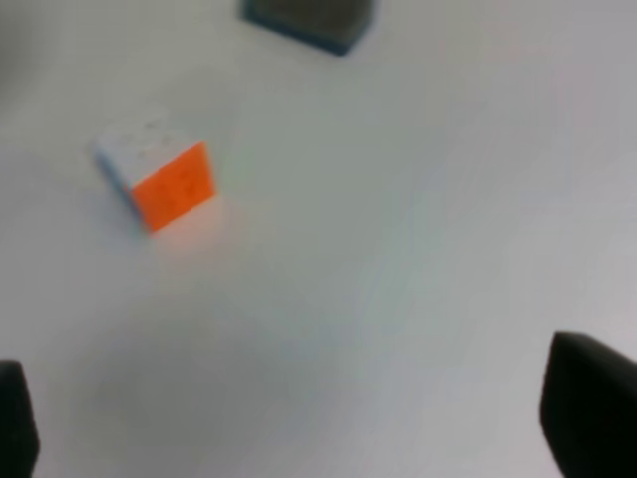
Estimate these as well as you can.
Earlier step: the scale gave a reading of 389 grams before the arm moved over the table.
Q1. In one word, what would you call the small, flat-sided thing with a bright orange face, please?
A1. Block

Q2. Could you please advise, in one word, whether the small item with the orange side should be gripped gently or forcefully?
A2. Gently

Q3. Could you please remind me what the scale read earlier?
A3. The scale read 389 grams earlier.

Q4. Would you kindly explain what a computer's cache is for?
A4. A cache keeps frequently used data close at hand so that the computer can get to it faster.

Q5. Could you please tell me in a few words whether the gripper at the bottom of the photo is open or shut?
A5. Open, with fingers apart

Q6. Work out whether the spot at column 160, row 183 or the spot at column 310, row 20 is the more distant one.
A6. I'd go with the spot at column 310, row 20.

